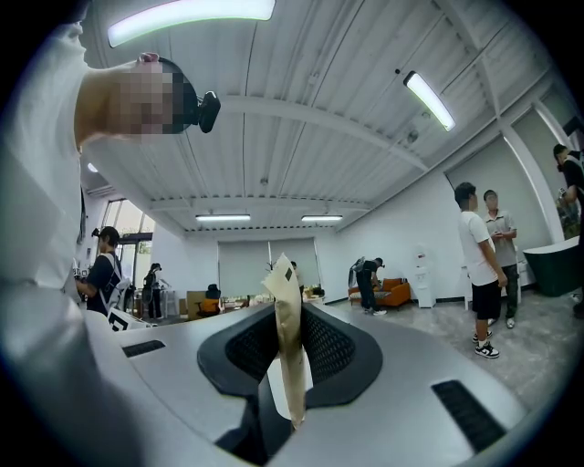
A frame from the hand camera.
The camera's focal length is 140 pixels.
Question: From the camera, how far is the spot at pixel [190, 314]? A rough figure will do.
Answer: 3.05 metres, roughly.

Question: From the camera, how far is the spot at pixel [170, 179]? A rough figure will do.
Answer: 1.81 metres, roughly.

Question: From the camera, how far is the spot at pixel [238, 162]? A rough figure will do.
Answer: 1.89 metres, roughly.

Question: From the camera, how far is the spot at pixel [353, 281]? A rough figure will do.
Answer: 3.09 metres, roughly.

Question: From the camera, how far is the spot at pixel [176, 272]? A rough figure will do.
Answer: 3.46 metres, roughly.

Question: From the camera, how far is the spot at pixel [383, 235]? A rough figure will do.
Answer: 3.39 metres, roughly.

